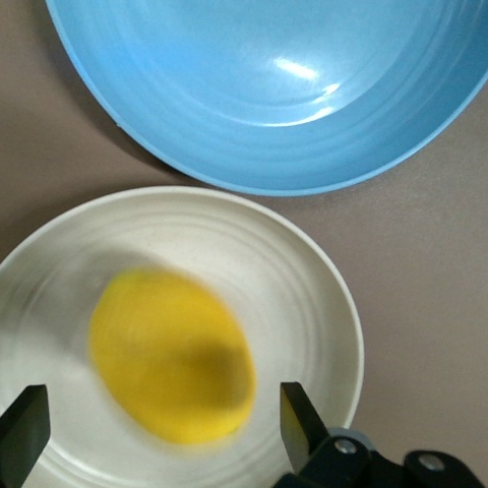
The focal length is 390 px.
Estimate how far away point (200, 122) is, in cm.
18.4
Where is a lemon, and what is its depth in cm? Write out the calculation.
Position in the image: (174, 356)
Edges: (122, 406), (225, 304)
Size in the image = √((225 − 122)² + (406 − 304)²) = 145 px
Physical size ≈ 7.8 cm
Distance = focal length × physical size / size in the image = 390 × 7.8 / 145 = 21.0 cm
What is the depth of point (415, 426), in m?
0.242
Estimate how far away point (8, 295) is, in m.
0.185
